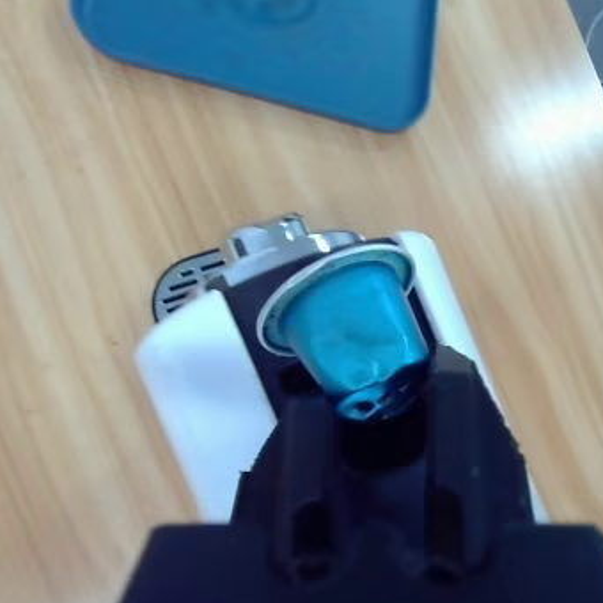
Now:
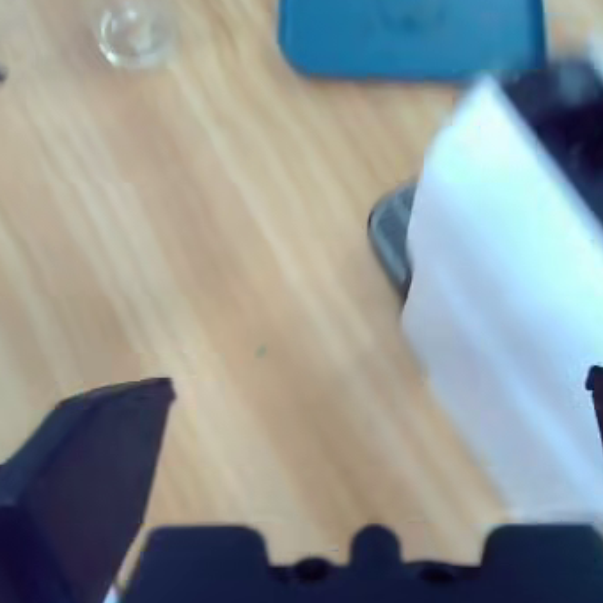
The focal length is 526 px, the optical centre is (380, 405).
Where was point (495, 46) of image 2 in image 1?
[373, 70]
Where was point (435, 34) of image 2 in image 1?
[298, 35]
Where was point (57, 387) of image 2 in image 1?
out of view
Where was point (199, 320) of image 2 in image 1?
out of view
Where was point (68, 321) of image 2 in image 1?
out of view
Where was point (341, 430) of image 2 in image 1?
[77, 563]
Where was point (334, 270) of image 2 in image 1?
[102, 338]
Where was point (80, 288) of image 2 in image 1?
out of view
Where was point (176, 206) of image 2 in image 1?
out of view
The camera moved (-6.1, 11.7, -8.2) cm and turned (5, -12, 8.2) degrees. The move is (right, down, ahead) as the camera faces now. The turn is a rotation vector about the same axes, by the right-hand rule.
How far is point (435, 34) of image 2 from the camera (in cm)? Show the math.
Match in image 1: (298, 35)
Lens distortion: small
With the camera's turn undone = (298, 35) rotated by (-5, 12, -8.2) degrees = (365, 112)
Shift in y = 112 - 34 = 78 px
Pixels from centre = 112 - 405 = -293 px
Depth = (focal length * move down - pixels from centre * move ahead) / shift = (526 * 11.7 - (-293) * (-8.2)) / 78 = (6154.2 - 2402.6) / 78 = 3751.6 / 78 = 48.1 cm
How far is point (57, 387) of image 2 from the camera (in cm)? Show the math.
Match in image 1: out of view, so can't triangulate
Depth ≈ 39.1 cm
